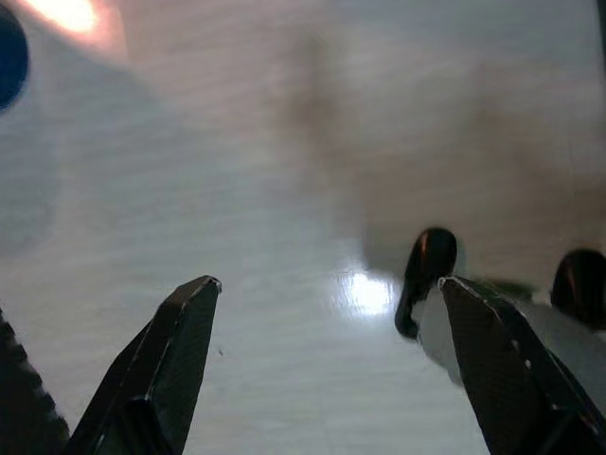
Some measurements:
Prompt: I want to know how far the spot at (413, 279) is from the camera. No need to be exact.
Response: The spot at (413, 279) sits about 59 cm away.

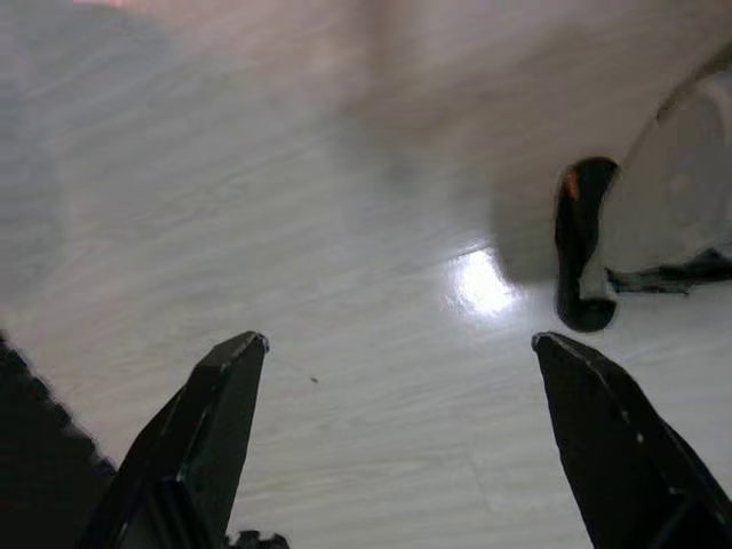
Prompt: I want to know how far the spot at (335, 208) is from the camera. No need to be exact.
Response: The spot at (335, 208) sits about 56 cm away.

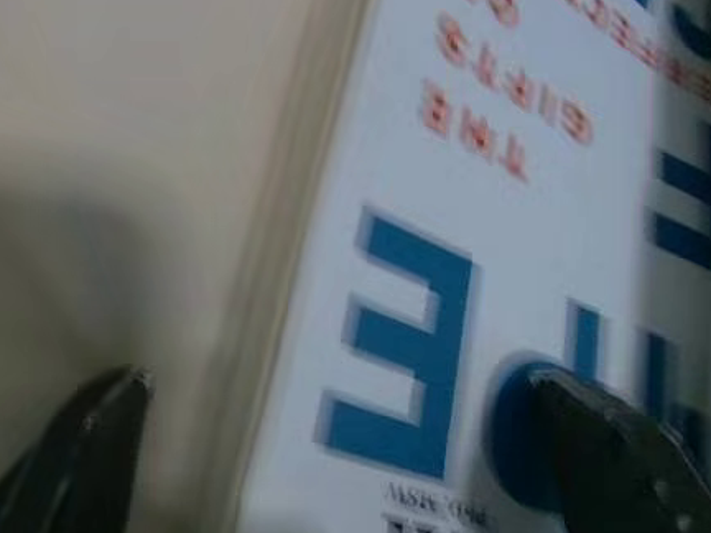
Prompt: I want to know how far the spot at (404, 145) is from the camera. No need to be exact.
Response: The spot at (404, 145) sits about 11 cm away.

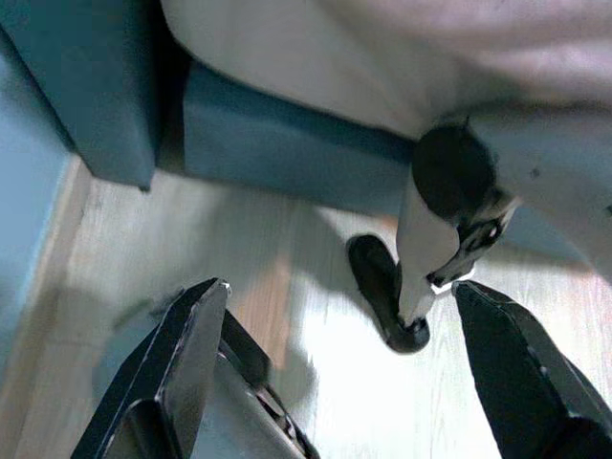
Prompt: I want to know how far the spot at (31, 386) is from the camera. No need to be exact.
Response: The spot at (31, 386) sits about 48 cm away.

